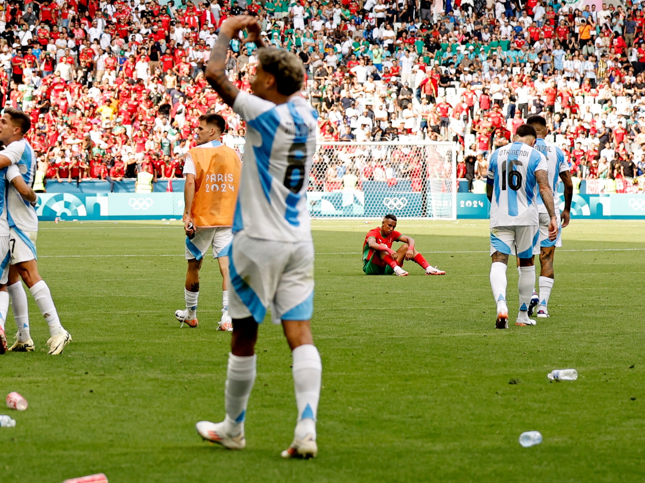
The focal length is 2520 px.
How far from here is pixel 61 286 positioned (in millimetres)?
32162

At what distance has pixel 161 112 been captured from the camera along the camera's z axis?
254ft

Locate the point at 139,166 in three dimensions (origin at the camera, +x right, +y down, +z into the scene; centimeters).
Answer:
(-541, -222, 7450)

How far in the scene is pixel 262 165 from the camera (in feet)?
38.6

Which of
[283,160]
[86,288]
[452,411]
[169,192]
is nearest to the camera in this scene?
[283,160]

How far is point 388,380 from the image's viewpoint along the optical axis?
1720 cm

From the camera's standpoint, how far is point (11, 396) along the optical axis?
14.6 m

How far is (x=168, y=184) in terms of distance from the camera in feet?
238

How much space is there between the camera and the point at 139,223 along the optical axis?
66931 millimetres

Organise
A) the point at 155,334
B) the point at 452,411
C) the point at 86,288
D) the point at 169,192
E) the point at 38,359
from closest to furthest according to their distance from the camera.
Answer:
the point at 452,411
the point at 38,359
the point at 155,334
the point at 86,288
the point at 169,192

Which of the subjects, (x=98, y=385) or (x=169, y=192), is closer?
(x=98, y=385)

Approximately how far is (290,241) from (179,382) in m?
5.29

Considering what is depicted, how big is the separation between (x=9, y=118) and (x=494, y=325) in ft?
22.4

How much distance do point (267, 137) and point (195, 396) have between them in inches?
174

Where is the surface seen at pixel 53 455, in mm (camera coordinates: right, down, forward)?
(-1273, 1015, 11974)

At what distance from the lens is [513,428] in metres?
13.7

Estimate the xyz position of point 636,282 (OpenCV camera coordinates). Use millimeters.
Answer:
(4176, 552, 33520)

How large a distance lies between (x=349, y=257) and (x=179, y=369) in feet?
85.5

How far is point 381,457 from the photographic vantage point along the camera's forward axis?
39.7ft

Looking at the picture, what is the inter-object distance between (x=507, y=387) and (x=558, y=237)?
965 centimetres

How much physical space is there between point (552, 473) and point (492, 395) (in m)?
4.50

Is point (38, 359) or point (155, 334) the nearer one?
point (38, 359)

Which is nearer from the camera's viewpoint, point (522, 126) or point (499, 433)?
point (499, 433)
